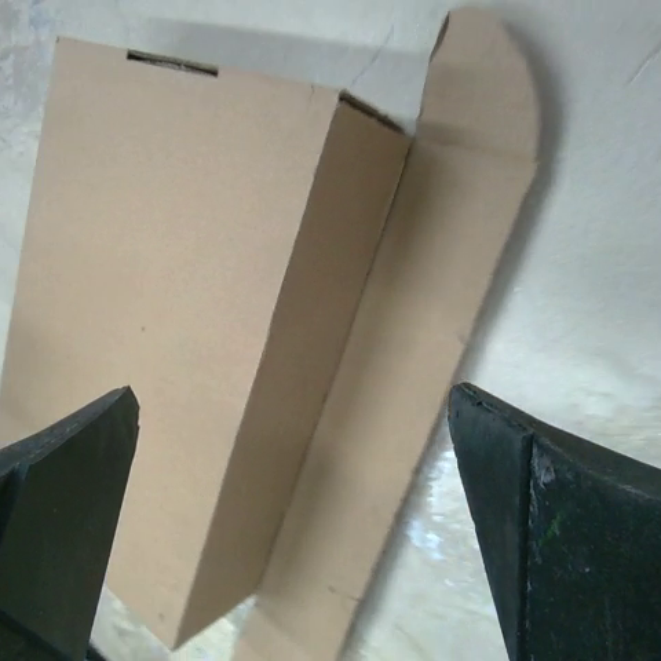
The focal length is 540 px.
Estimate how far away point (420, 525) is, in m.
0.251
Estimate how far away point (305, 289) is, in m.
0.221
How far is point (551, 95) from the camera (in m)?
0.211
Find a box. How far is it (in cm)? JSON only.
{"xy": [208, 203], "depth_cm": 22.7}
